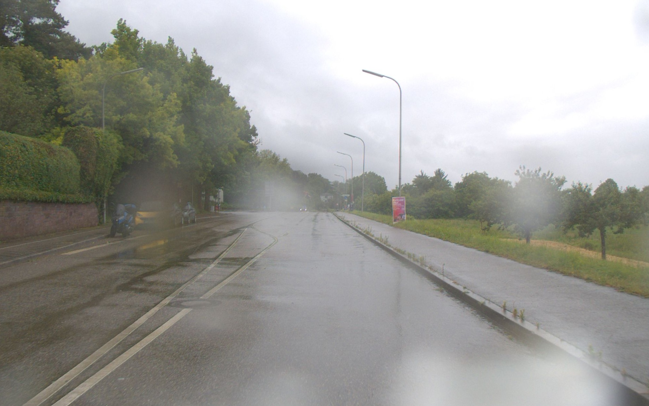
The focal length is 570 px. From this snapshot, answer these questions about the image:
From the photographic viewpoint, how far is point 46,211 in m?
23.5

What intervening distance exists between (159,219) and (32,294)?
21097 mm

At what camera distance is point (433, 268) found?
12.4 metres

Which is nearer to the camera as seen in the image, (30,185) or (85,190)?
(30,185)

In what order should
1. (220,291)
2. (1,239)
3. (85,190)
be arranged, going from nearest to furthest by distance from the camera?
(220,291), (1,239), (85,190)

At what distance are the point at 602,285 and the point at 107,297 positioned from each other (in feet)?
26.1

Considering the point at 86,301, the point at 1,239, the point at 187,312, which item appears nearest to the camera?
the point at 187,312

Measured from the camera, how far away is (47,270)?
12123mm

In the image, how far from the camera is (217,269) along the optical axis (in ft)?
41.5

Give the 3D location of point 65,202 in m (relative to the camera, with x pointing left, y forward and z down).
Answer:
(11.73, 25.64, -0.04)

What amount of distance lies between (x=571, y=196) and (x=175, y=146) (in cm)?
2720

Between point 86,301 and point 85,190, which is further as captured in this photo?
point 85,190

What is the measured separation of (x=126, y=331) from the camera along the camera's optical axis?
658 centimetres

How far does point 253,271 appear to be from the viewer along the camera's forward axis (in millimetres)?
12292

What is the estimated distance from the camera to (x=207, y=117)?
147ft

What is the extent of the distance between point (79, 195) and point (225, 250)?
14.1 metres

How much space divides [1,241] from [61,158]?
257 inches

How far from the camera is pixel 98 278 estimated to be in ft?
36.4

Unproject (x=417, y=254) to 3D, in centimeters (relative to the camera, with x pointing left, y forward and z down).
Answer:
(-257, 1561, 134)

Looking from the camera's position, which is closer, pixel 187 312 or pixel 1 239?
pixel 187 312

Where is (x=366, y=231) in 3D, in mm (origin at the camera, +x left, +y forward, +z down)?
(-2082, 28243, 1341)

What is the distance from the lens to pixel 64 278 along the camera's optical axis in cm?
1093

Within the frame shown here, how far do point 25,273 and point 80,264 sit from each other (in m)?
1.59
